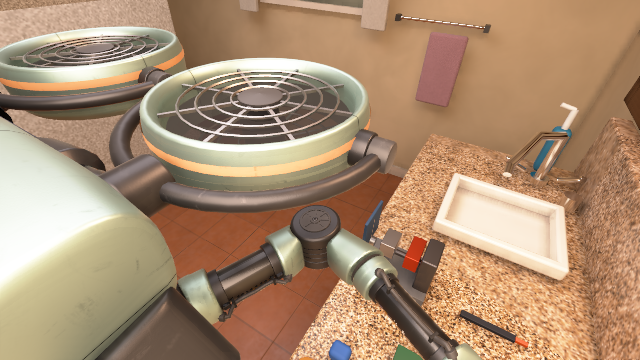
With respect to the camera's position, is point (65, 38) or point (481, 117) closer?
point (65, 38)

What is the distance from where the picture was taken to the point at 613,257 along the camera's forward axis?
2.645 ft

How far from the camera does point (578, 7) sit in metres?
1.62

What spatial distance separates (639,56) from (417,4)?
3.927 ft

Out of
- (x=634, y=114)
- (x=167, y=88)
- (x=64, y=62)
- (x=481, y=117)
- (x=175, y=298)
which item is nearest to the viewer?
(x=175, y=298)

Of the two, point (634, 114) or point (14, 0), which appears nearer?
point (634, 114)

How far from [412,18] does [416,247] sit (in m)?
1.78

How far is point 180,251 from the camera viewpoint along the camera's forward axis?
204.7 cm

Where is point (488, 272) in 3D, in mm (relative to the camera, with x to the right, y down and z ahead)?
(509, 279, 904)

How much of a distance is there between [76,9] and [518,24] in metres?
2.48

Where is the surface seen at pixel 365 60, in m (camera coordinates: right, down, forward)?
(0.363, -0.954, 2.387)

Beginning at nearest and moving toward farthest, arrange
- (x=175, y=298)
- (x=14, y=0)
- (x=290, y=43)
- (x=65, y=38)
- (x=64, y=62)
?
(x=175, y=298) → (x=64, y=62) → (x=65, y=38) → (x=14, y=0) → (x=290, y=43)

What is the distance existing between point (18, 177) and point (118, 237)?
7.2cm

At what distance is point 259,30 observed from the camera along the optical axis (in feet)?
9.05

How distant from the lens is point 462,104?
2.18 metres

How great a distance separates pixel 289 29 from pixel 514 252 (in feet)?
7.97

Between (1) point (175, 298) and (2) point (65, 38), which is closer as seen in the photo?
(1) point (175, 298)

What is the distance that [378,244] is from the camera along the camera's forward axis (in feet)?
3.01

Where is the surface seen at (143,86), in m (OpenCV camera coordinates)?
(-0.236, -0.125, 0.400)

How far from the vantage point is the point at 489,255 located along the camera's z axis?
95.4 cm

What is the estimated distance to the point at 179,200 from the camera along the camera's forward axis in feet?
0.77

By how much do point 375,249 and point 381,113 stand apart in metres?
2.27

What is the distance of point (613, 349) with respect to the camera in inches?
26.62
